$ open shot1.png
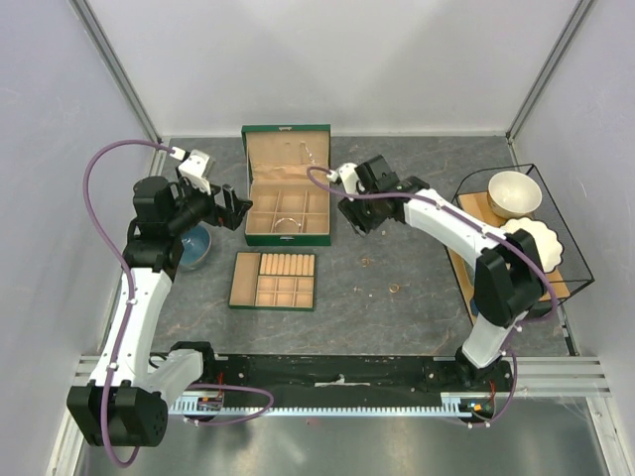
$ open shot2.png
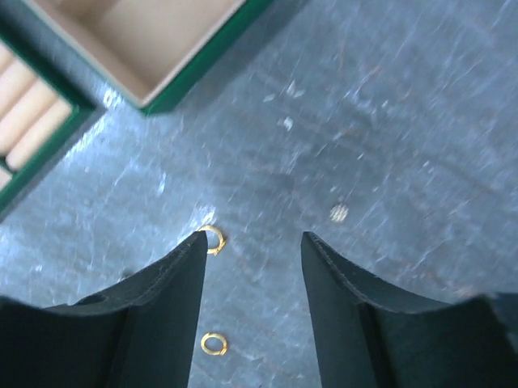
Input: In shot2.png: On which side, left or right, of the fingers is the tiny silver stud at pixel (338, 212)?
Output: right
